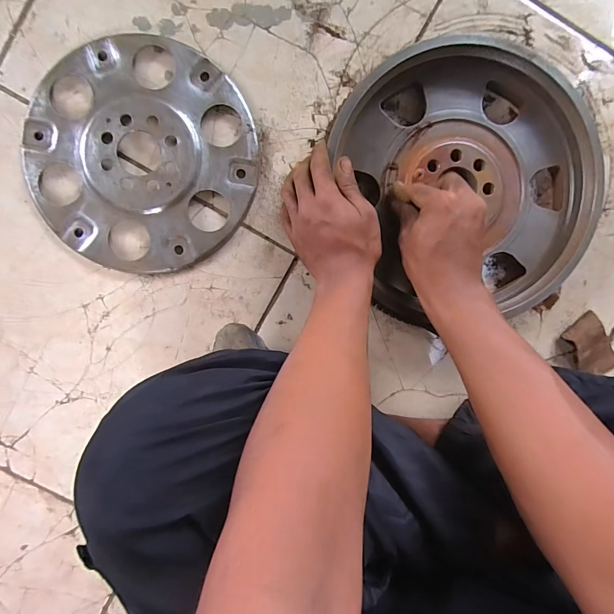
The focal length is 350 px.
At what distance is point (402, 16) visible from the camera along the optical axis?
0.41 meters

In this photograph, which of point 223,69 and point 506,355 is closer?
point 506,355

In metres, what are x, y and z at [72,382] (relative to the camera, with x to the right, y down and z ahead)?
(-0.285, 0.091, 0.426)

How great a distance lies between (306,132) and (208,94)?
0.12 metres

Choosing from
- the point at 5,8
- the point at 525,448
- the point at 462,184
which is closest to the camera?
the point at 525,448

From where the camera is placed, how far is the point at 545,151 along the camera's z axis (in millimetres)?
414

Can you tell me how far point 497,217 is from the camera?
1.357 ft

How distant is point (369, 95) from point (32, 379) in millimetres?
512

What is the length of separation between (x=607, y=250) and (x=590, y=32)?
0.875ft

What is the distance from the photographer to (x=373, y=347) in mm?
442

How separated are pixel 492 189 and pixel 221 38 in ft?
1.18

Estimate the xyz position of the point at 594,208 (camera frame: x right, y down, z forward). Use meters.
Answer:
(0.323, -0.111, 0.395)

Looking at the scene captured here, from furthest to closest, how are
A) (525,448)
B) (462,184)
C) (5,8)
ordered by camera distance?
(5,8), (462,184), (525,448)

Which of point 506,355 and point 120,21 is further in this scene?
point 120,21

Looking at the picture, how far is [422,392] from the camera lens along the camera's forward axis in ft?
1.48

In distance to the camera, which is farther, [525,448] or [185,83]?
[185,83]

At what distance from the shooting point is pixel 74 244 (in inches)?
15.96

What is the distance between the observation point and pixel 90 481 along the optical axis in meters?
0.22

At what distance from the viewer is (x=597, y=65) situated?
42.8 centimetres

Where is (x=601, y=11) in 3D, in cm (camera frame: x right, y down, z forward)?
(35.7, -35.8, 42.5)

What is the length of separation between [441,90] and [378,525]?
448mm

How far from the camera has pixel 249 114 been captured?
1.337 ft

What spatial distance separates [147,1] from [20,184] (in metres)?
0.25
